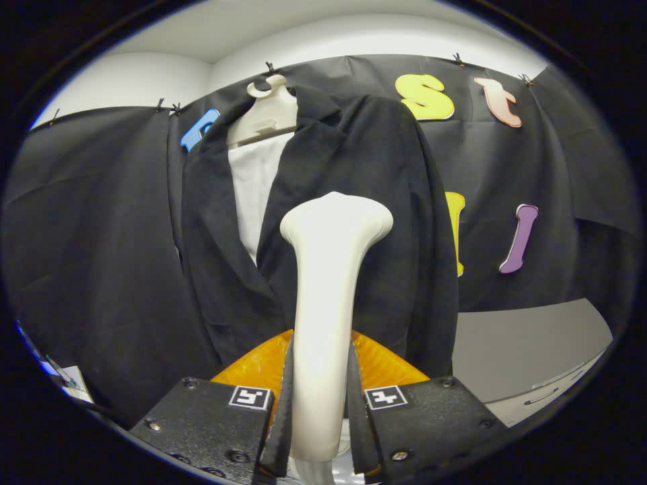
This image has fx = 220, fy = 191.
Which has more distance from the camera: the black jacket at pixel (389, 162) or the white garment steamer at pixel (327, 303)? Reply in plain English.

The farther one is the black jacket.

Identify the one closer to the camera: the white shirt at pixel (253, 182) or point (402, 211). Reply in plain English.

Closer: point (402, 211)

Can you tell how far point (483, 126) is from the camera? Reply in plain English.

Close to 44.4 centimeters.

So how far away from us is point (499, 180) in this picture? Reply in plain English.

47.8 centimeters, roughly.

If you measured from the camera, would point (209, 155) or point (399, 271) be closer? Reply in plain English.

Point (399, 271) is closer to the camera.

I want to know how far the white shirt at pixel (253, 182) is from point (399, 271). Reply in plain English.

About 22.7 centimeters apart.

